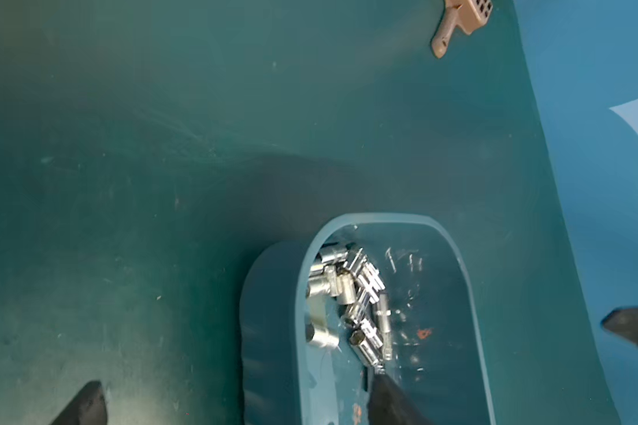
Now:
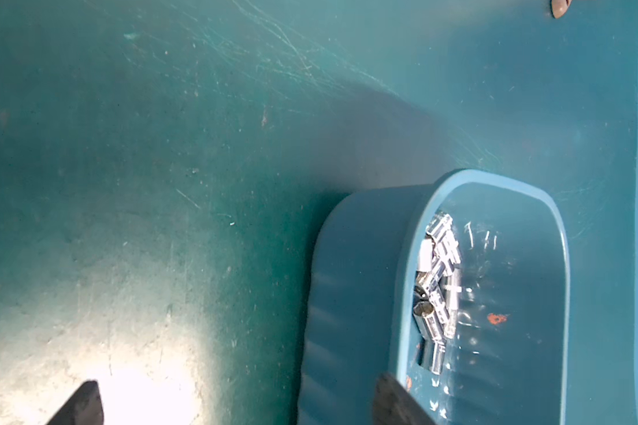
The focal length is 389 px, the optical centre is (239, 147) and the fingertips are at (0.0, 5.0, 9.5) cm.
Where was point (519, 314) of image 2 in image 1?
[440, 326]
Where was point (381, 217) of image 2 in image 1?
[280, 267]
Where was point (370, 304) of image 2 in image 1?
[281, 344]
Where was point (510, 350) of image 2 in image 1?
[439, 361]
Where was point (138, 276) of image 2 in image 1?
[76, 361]
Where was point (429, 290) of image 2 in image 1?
[358, 320]
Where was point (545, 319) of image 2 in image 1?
[461, 326]
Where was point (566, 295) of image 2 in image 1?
[471, 302]
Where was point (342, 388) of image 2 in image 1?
out of view
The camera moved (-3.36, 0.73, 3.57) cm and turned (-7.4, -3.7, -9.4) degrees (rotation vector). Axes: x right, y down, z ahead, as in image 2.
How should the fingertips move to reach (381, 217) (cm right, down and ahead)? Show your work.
Match in image 1: (280, 267)
Lens distortion: small
Without the rotation = (280, 267) rotated by (7.4, 3.7, 9.4) degrees = (288, 222)
Parallax in x = 288 − 381 = -93 px
Pixels from centre = 288 − 239 = 49 px
Depth = (focal length × move right − pixels from centre × move ahead) ÷ parallax = (389 × (-3.36) − 49 × 3.57) ÷ (-93) = (-1307.04 − 174.93) ÷ (-93) = -1481.97 ÷ (-93) = 15.9 cm
Right of the camera ≈ 5.8 cm
Down from the camera ≈ 2.7 cm
Offset = (right, down, depth) − fingertips = (5.8, 2.7, 15.9) − (0.0, 5.0, 9.5) = (5.8, -2.3, 6.4) cm
Would closing now pinch that exact spot? no
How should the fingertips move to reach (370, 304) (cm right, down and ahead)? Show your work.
Match in image 1: (281, 344)
Lens distortion: small
Without the rotation = (281, 344) rotated by (7.4, 3.7, 9.4) degrees = (276, 292)
Parallax in x = 276 − 370 = -94 px
Pixels from centre = 276 − 239 = 37 px
Depth = (focal length × move right − pixels from centre × move ahead) ÷ parallax = (389 × (-3.36) − 37 × 3.57) ÷ (-94) = (-1307.04 − 132.09) ÷ (-94) = -1439.13 ÷ (-94) = 15.3 cm
Right of the camera ≈ 5.1 cm
Down from the camera ≈ 5.8 cm
Offset = (right, down, depth) − fingertips = (5.1, 5.8, 15.3) − (0.0, 5.0, 9.5) = (5.1, 0.8, 5.8) cm
Would closing now pinch that exact spot? no
